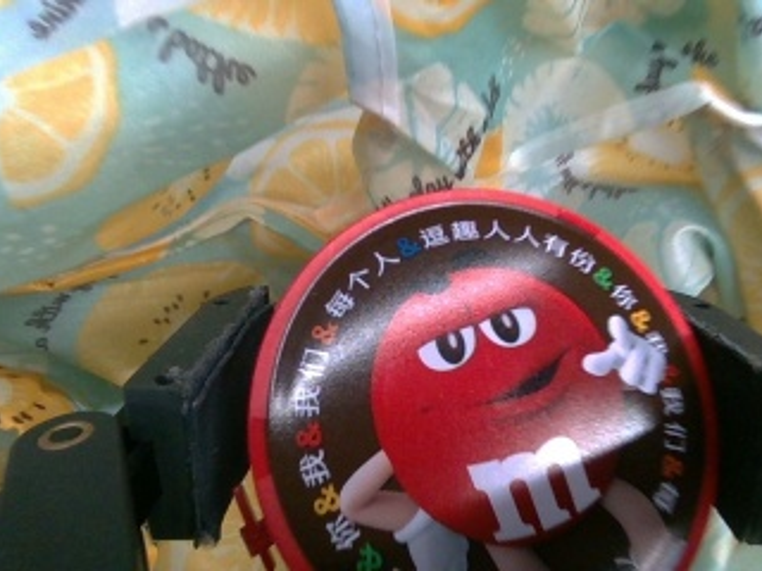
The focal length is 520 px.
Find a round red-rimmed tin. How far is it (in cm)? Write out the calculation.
Position in the image: (506, 448)
Opposite edges: (255, 381), (705, 378)
Apparent size = √((705 - 255)² + (381 - 378)²) = 450 px
Physical size ≈ 5.3 cm
Depth = focal length × physical size / apparent size = 520 × 5.3 / 450 = 6.1 cm
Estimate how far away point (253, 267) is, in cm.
13.1
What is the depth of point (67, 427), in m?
0.06
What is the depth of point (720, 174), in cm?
11.1
